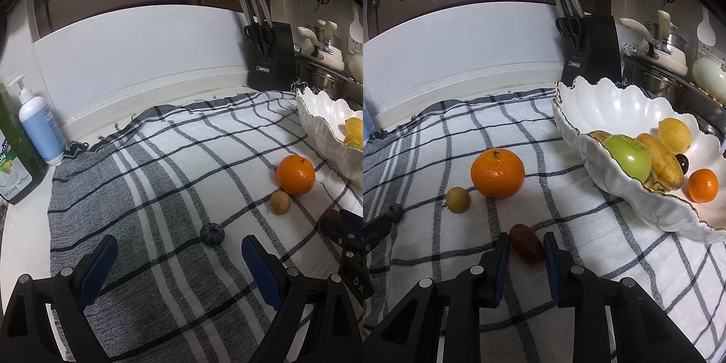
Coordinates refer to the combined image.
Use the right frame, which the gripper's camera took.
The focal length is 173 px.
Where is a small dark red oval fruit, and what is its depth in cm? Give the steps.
Position in the image: (525, 247)
Edge pixels: (515, 253), (538, 237)
Apparent size = sqrt((538 - 515)**2 + (253 - 237)**2) = 28 px
True size ~ 2.0 cm
Depth = focal length * true size / apparent size = 173 * 2.0 / 28 = 12.4 cm
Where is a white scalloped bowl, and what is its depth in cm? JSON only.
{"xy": [621, 178], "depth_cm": 9.3}
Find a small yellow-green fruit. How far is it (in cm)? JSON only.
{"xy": [458, 200], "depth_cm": 13.9}
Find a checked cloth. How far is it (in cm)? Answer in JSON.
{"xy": [580, 251], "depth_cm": 12.3}
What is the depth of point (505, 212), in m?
0.148
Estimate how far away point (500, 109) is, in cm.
28.0
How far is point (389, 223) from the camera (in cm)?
11.0
